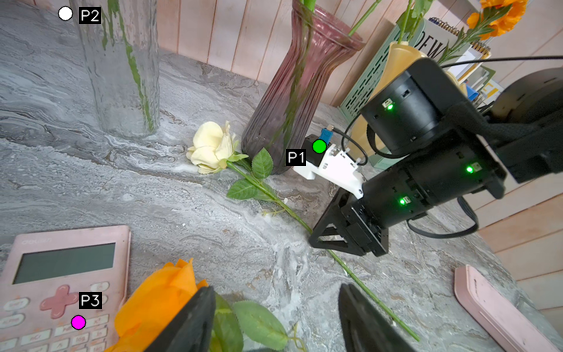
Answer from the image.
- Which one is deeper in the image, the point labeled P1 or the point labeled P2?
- the point labeled P2
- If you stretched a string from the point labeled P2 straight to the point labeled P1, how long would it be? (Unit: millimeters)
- roughly 584 mm
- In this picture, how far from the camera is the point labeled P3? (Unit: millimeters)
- roughly 149 mm
